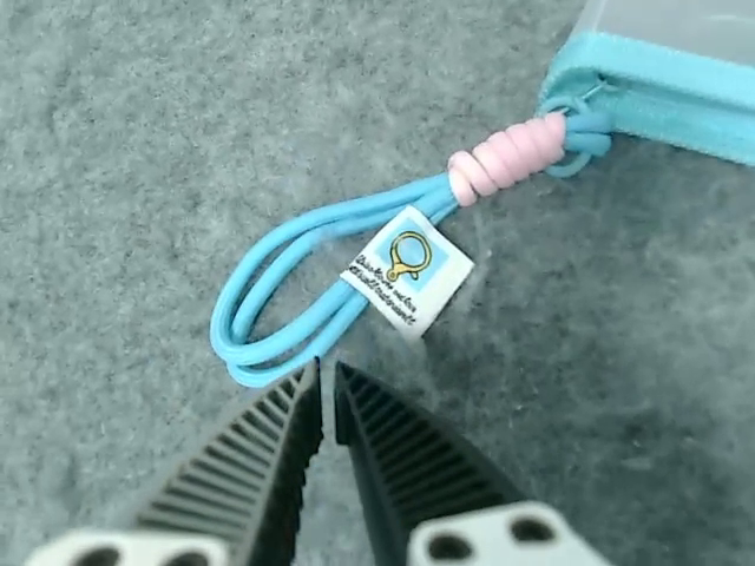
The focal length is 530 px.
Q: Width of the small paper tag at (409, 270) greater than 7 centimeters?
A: Nope.
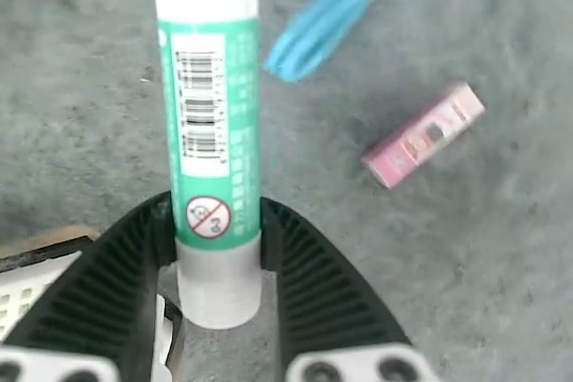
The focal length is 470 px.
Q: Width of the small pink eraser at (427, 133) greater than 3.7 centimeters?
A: Nope.
